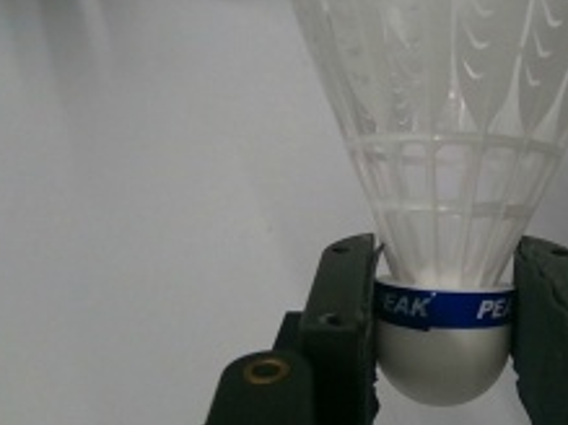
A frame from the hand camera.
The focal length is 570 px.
which of the spot at pixel (348,356) and the spot at pixel (234,6) does the camera see from farther away
=> The spot at pixel (234,6)
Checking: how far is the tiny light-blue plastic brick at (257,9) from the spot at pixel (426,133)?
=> No tiny light-blue plastic brick visible
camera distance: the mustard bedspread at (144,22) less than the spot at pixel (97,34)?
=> Not in the image
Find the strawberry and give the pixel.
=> Strawberry not found
Based on this photo, what's the distance between the spot at pixel (491,288) and the spot at pixel (449,50)?
=> Roughly 35 mm
